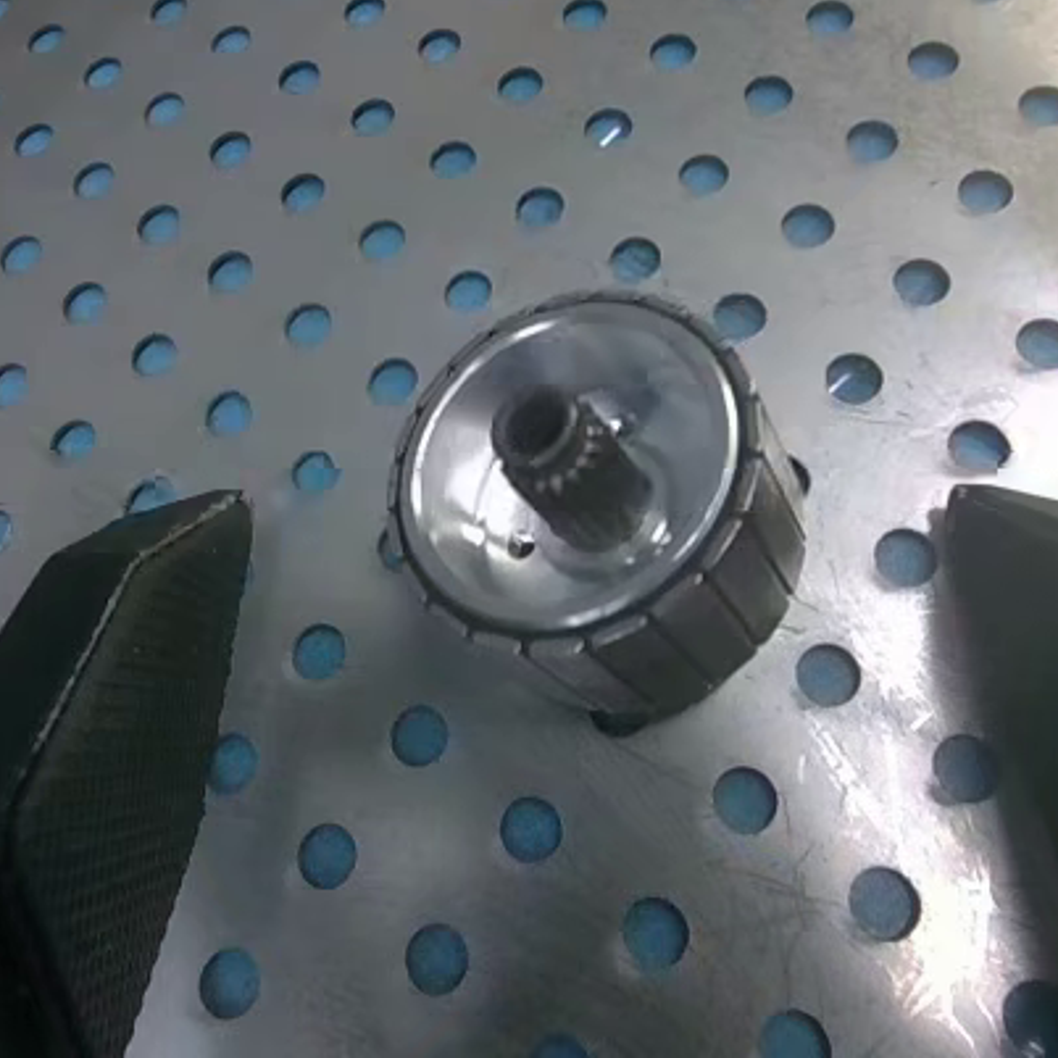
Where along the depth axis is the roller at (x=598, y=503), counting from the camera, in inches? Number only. 3.3
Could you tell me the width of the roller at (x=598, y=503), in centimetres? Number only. 3.3
